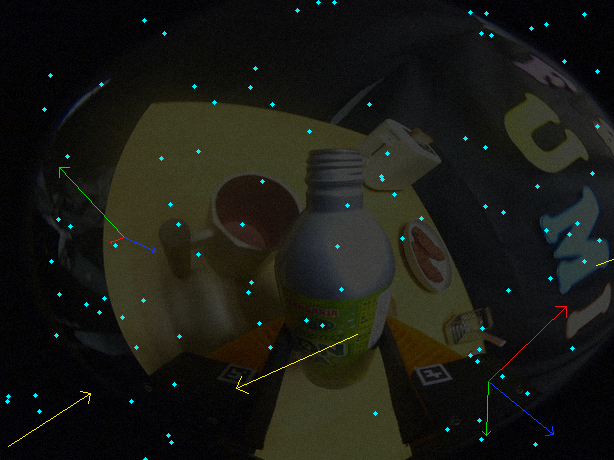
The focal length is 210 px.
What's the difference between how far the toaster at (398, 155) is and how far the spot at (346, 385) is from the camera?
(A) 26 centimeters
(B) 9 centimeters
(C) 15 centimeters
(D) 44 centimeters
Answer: (A)
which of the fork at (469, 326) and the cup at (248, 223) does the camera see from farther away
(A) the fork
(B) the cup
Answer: (A)
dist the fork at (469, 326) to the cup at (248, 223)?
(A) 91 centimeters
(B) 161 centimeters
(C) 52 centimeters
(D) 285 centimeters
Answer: (C)
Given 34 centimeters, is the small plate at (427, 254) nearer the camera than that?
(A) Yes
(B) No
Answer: (B)
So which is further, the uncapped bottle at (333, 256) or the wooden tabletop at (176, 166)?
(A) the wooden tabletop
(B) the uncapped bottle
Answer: (A)
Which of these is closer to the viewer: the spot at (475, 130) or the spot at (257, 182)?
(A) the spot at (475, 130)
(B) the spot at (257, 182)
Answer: (B)
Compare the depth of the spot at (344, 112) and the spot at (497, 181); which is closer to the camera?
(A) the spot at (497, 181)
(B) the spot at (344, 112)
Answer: (A)
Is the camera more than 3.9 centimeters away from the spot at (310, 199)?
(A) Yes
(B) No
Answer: (A)
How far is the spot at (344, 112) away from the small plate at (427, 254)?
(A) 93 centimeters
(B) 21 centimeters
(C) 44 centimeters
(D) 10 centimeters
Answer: (A)
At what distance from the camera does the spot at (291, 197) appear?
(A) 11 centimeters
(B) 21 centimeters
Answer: (B)
